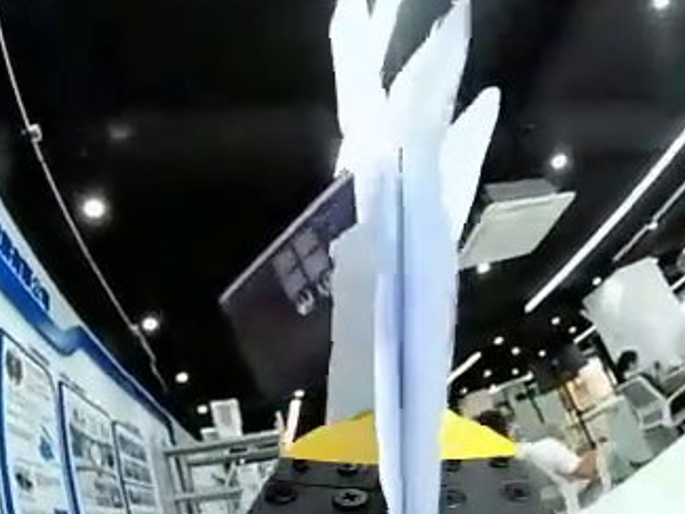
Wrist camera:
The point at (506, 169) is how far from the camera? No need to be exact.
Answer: 333 centimetres
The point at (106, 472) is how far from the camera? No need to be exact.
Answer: 265 centimetres
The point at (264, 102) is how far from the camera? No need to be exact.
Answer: 243 centimetres
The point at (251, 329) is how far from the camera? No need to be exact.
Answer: 120 centimetres
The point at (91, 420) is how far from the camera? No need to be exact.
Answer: 272 centimetres
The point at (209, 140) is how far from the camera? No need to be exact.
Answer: 256 centimetres
